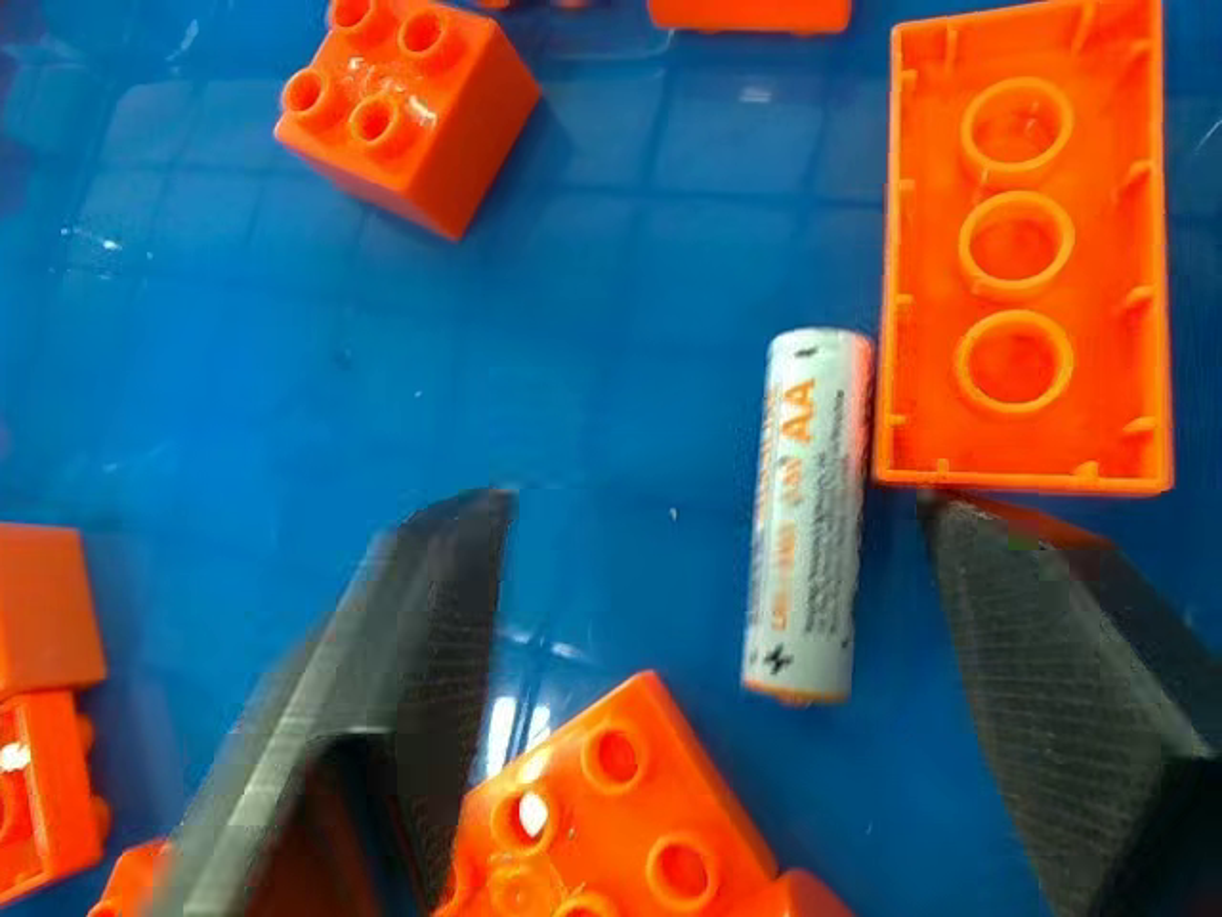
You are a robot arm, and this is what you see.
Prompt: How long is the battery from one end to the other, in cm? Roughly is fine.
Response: around 5 centimetres

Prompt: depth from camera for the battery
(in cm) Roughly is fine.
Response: around 10 centimetres

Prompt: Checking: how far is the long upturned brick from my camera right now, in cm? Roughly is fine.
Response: around 9 centimetres

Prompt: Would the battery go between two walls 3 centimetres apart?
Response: yes

